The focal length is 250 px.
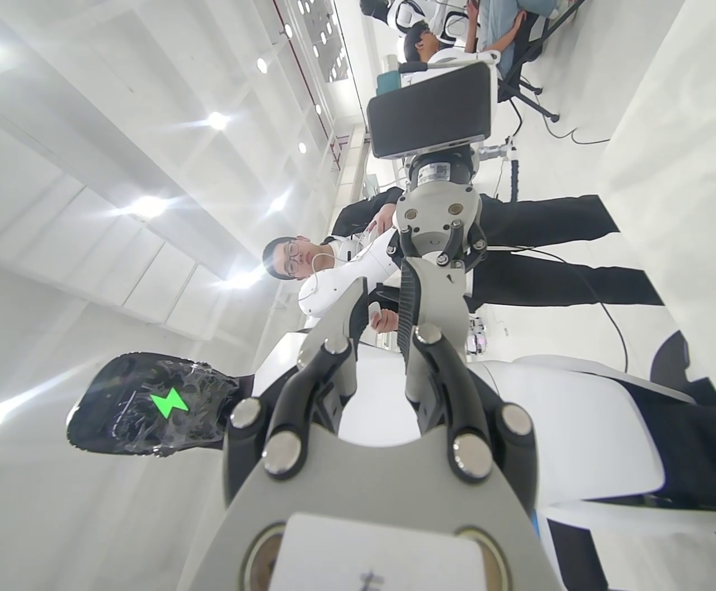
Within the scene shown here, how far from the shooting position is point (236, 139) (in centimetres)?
420.4

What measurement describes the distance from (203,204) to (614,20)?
4.576 m

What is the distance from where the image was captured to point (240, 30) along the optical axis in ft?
13.876

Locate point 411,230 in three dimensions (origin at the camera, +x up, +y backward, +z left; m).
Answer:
(0.040, -0.216, -0.028)

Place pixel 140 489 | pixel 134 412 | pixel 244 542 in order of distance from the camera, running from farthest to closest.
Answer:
pixel 140 489 > pixel 134 412 > pixel 244 542

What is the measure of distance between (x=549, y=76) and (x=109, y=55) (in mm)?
4680

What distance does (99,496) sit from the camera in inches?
100.40

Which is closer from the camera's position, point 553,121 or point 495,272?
point 495,272

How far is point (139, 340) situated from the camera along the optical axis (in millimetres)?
3212

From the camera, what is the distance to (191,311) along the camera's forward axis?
140.25 inches

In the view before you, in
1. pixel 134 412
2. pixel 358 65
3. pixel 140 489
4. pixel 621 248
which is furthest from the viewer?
pixel 358 65

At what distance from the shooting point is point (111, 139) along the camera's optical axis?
2.927 m

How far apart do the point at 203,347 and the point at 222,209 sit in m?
2.138

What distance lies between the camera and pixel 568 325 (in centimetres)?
167.1

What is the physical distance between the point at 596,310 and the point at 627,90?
113.5 centimetres

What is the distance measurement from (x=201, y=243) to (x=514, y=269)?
4276mm

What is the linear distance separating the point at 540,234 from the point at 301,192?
5.369m

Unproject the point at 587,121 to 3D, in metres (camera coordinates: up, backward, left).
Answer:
(0.964, -1.558, -1.299)

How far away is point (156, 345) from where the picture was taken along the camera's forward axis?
3369 mm

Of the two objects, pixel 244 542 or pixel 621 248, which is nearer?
pixel 244 542

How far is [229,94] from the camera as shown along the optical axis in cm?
406.6

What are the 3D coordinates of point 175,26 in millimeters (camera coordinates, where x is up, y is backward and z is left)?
(3461, -3436, 2822)

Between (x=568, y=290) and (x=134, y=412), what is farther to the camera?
(x=568, y=290)
